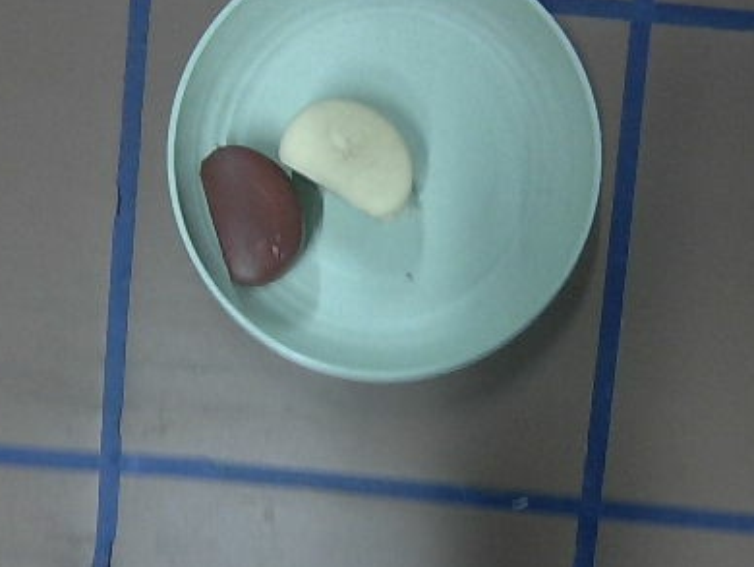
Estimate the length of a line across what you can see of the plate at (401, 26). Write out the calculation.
Actual span ~ 20.1 cm
Opposite edges: (167, 159), (600, 159)
Span in pixels = 600 - 167 = 433 px
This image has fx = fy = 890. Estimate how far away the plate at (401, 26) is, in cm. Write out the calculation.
Depth = focal length * actual span / span in pixels = 890 * 20.1 / 433 = 41.3 cm
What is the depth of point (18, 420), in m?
0.45
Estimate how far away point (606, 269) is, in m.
0.44
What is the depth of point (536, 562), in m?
0.45
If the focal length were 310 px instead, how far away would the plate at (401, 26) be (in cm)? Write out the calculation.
Depth = focal length * actual span / span in pixels = 310 * 20.1 / 433 = 14.4 cm
